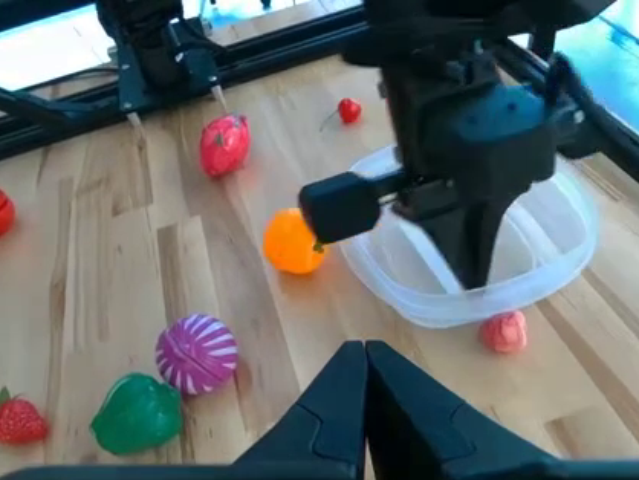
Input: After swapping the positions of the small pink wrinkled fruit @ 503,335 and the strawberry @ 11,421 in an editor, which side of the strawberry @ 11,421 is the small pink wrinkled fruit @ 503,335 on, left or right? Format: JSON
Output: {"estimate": "left"}
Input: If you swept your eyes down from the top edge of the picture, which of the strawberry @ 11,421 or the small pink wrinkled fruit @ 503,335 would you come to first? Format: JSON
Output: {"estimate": "the small pink wrinkled fruit"}
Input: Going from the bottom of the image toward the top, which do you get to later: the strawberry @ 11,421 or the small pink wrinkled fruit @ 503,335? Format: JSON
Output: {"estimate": "the small pink wrinkled fruit"}
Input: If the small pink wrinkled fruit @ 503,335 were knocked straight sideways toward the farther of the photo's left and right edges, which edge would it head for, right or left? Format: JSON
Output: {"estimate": "left"}
